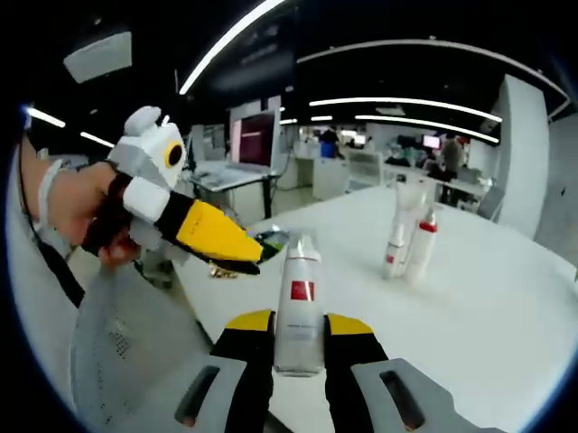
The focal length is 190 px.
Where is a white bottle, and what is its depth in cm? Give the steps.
Pixel: (300, 307)
Edge pixels: (278, 305), (321, 305)
Size in pixels = 321 - 278 = 43 px
True size ≈ 2.4 cm
Depth = focal length · true size / size in pixels = 190 · 2.4 / 43 = 10.6 cm
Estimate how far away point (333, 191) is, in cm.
281.3
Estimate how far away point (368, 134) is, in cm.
403.2
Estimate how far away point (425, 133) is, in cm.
338.4
